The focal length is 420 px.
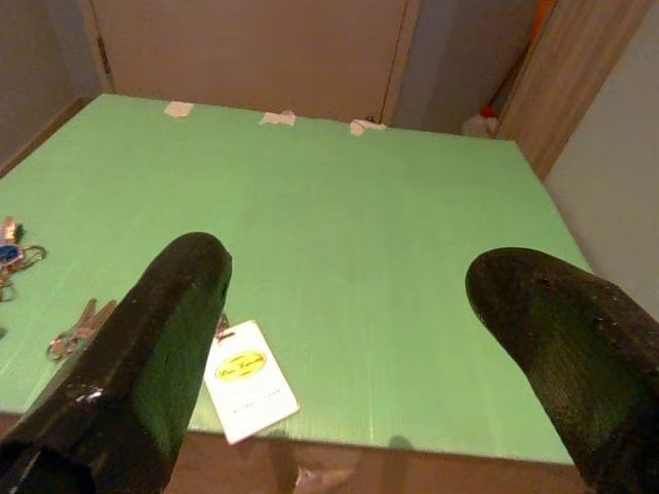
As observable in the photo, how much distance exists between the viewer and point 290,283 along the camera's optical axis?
35.8cm

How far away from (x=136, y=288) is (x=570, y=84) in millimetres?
844

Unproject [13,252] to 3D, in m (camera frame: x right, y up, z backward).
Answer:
(-0.268, -0.009, -0.345)

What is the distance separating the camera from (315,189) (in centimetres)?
47.0

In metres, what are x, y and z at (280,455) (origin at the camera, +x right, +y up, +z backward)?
(-0.034, -0.143, -0.276)

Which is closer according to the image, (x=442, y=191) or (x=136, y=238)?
(x=136, y=238)

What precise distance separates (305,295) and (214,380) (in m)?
0.101

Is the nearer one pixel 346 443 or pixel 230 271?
pixel 230 271

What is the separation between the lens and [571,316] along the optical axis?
7.0 centimetres

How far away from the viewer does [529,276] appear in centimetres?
8.0

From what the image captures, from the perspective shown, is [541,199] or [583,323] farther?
[541,199]

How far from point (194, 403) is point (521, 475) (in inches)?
11.97

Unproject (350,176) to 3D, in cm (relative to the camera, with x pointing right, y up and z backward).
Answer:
(2.3, 7.9, -50.0)

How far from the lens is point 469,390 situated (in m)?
0.300

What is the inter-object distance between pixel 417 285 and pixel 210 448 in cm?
21.1

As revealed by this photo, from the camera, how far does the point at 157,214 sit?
409 mm

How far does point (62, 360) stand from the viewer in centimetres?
28.2

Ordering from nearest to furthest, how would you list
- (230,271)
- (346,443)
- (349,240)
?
(230,271) → (346,443) → (349,240)

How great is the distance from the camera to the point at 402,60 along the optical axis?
1.150 metres

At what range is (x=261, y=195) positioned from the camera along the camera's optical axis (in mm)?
452

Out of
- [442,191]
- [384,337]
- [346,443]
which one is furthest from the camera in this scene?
[442,191]

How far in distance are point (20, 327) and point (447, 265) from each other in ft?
1.161
